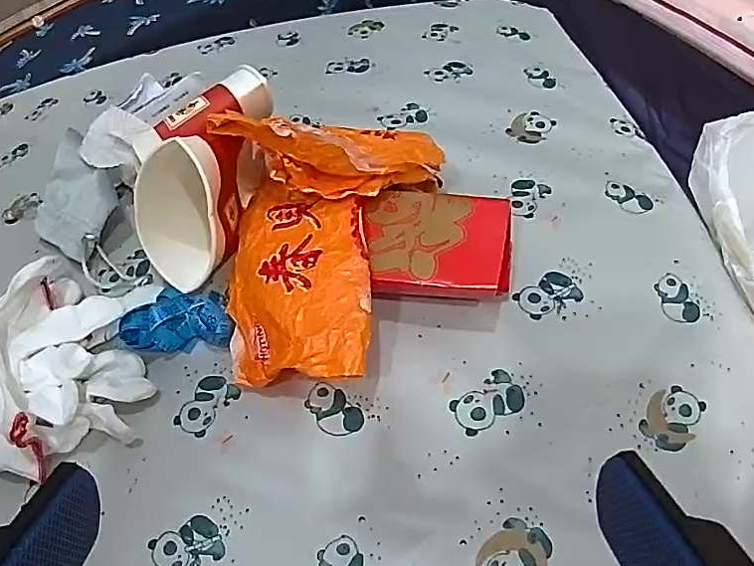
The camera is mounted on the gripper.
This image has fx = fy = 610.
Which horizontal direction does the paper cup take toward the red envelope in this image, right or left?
right
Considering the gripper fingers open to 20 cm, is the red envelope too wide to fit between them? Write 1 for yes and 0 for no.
0
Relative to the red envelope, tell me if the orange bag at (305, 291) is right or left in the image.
left
